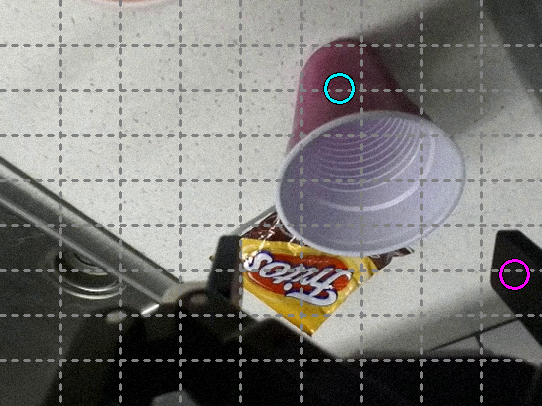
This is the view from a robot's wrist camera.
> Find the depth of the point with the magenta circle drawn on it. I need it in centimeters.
14.5 centimetres
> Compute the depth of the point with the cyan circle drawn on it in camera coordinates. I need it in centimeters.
23.0 centimetres
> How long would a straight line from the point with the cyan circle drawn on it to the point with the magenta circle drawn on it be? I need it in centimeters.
12.3 centimetres
